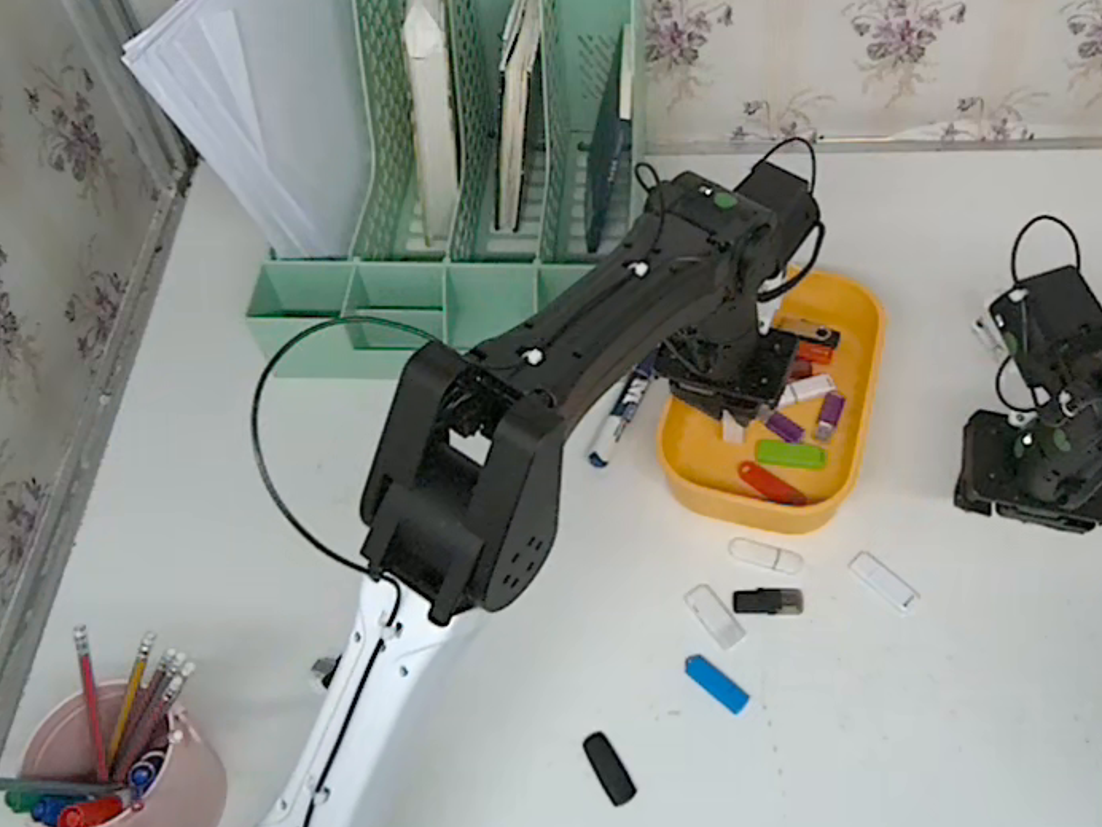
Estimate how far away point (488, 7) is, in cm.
112.2
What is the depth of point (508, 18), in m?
1.037
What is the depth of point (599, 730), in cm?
84.7
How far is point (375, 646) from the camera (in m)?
0.626
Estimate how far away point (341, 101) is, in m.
1.089
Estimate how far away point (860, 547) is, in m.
0.932
